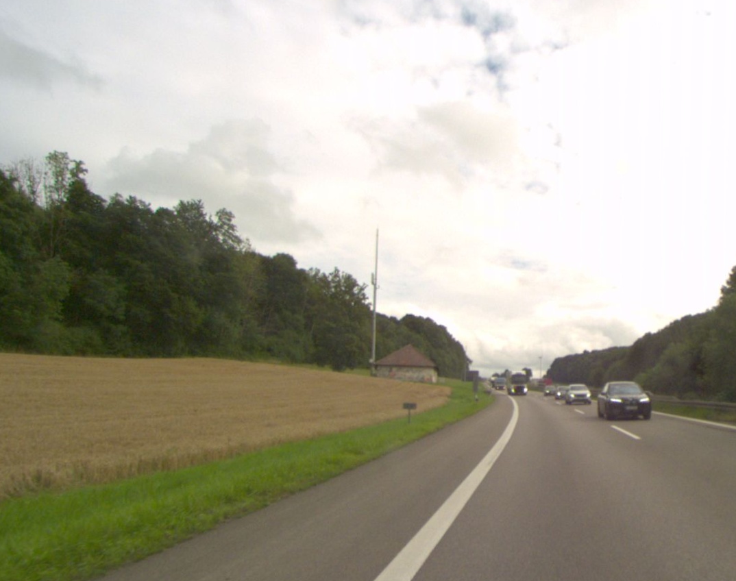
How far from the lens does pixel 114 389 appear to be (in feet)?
135

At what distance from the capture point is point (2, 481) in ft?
46.5

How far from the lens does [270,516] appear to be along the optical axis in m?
8.94

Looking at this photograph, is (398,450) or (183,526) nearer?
(183,526)

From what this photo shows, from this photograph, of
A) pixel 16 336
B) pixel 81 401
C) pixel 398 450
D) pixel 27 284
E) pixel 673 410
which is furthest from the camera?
pixel 27 284

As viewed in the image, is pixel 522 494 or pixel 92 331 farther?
pixel 92 331

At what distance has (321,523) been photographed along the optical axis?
8.13 metres

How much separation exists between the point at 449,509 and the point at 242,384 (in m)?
52.5

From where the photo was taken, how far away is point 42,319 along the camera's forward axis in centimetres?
8051

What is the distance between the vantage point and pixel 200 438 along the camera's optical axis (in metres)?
23.3

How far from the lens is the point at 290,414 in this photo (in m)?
36.1

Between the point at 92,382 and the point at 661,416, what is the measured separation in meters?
35.8

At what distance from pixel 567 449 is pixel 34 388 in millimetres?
31177

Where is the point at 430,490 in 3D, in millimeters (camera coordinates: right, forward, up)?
(1047, 10005, -3252)

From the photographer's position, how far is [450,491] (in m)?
9.82

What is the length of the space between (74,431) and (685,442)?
62.5 feet

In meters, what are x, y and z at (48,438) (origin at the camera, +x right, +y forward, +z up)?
(-8.84, 21.24, -4.52)

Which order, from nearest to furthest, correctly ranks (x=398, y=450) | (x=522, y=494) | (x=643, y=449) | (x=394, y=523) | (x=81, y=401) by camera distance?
(x=394, y=523) → (x=522, y=494) → (x=643, y=449) → (x=398, y=450) → (x=81, y=401)

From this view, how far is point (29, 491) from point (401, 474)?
7.56 metres

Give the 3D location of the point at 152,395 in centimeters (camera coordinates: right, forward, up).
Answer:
(-1133, 3960, -622)

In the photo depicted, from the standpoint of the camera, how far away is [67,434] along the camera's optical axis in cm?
2217

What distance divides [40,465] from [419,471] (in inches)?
354

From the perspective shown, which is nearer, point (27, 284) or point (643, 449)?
point (643, 449)
